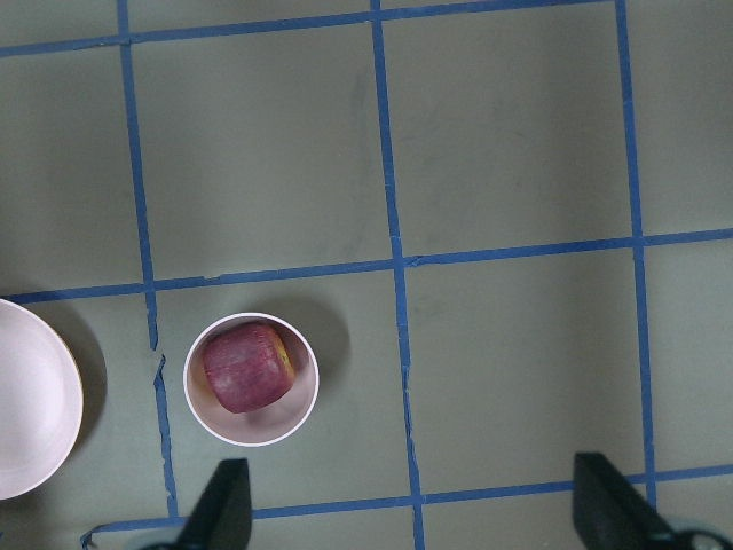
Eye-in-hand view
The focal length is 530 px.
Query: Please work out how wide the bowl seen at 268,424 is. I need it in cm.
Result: It's about 11.9 centimetres across.
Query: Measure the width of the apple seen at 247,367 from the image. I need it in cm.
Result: Maybe 7.2 centimetres.
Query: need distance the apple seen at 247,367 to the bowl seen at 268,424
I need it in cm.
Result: Estimated: 6.4 centimetres.
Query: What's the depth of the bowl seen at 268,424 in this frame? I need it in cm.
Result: Around 49.5 centimetres.
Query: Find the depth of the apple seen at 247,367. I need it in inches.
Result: Maybe 18.5 inches.
